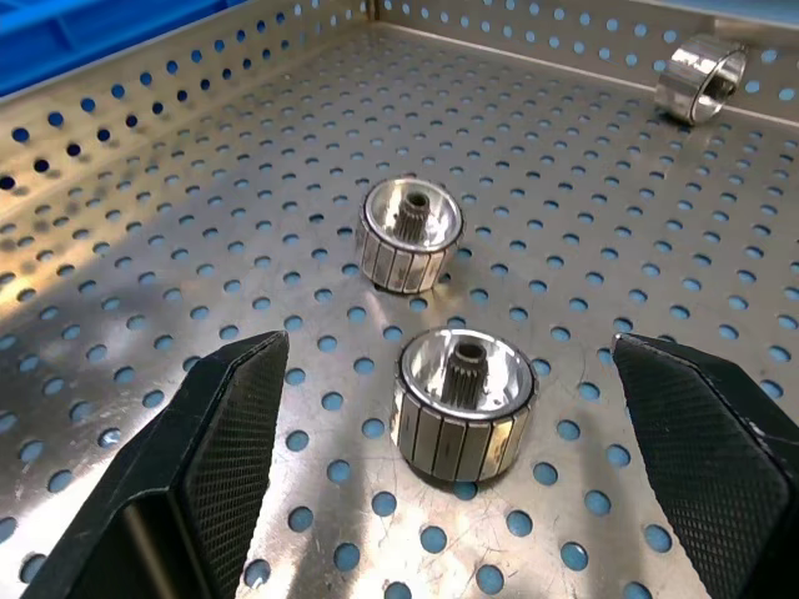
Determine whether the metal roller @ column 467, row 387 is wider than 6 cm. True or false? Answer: false
